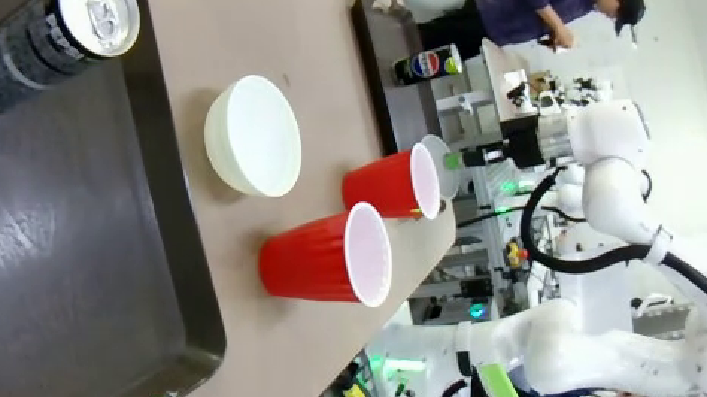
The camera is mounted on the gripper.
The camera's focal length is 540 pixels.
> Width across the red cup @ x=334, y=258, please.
about 7.4 cm
